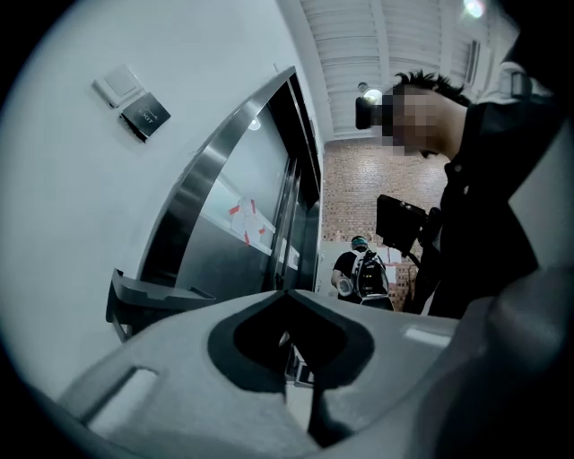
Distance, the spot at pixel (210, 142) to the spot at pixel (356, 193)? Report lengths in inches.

124.8

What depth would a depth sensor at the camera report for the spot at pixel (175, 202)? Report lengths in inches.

9.1

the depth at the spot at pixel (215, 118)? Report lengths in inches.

13.3

